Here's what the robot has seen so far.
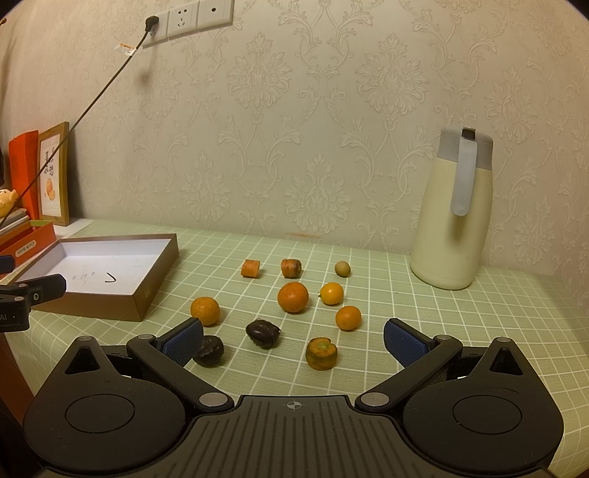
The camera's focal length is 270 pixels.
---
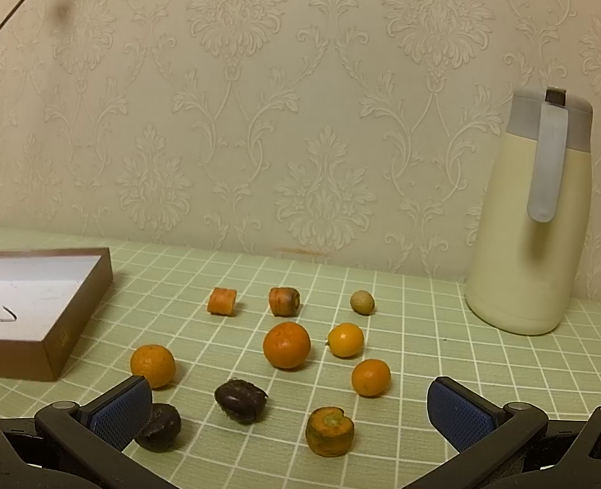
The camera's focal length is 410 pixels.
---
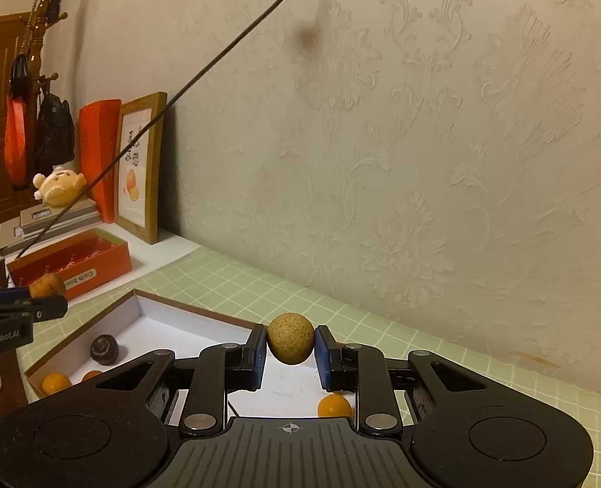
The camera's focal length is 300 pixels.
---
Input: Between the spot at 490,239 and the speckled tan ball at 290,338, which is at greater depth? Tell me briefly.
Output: The spot at 490,239, it's more distant.
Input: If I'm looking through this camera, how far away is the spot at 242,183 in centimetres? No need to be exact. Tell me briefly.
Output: It's 56 centimeters away.
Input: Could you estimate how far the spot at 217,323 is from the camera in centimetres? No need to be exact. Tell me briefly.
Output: Maybe 36 centimeters.
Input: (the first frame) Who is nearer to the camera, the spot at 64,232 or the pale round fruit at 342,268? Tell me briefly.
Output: The pale round fruit at 342,268 sits closer.
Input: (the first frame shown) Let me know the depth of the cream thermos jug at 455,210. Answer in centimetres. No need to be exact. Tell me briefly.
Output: It's roughly 34 centimeters from the lens.
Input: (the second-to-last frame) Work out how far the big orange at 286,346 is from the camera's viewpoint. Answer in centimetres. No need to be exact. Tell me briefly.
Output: Around 36 centimeters.
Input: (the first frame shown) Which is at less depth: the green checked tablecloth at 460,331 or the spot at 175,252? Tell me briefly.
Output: Going with the green checked tablecloth at 460,331.
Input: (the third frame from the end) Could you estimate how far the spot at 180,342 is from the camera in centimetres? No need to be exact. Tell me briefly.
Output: Depth: 10 centimeters.
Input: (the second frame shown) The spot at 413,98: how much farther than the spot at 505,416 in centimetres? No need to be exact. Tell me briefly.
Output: About 42 centimeters further away.
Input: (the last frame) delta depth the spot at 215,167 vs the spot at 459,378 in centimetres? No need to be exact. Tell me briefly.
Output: My estimate is 52 centimeters.
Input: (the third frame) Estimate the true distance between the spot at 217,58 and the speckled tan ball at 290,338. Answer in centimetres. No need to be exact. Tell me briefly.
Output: approx 38 centimeters
